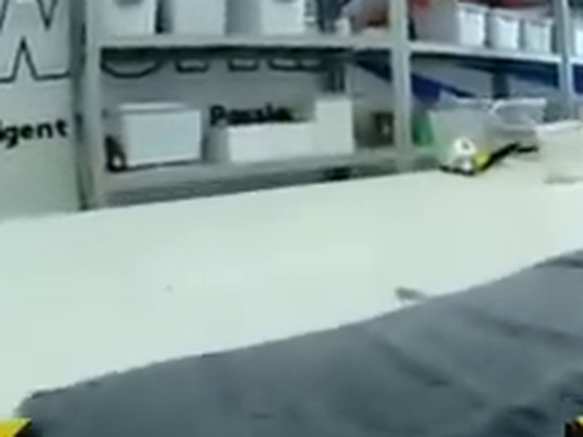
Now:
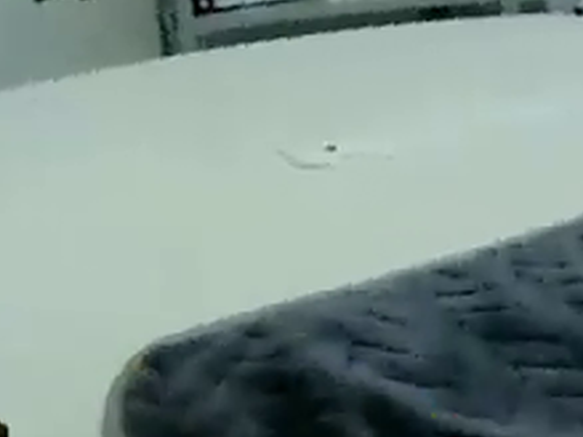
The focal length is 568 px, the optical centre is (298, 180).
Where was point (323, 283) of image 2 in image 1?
[141, 363]
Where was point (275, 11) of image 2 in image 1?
[182, 172]
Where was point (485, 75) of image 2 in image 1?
[321, 234]
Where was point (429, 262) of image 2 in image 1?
[211, 354]
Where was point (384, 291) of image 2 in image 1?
[173, 366]
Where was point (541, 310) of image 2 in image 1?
[265, 377]
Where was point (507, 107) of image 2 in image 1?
[322, 258]
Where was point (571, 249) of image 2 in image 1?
[306, 346]
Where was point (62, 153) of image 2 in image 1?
out of view
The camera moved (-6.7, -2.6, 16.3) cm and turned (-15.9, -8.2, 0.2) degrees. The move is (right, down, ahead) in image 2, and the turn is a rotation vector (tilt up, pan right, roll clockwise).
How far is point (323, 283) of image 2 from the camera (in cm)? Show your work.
In image 1: (141, 363)
Lens distortion: too large to triangulate
Depth by eye ≈ 25.2 cm
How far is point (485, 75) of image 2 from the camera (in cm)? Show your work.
In image 1: (321, 234)
Lens distortion: too large to triangulate
Depth by eye ≈ 61.1 cm
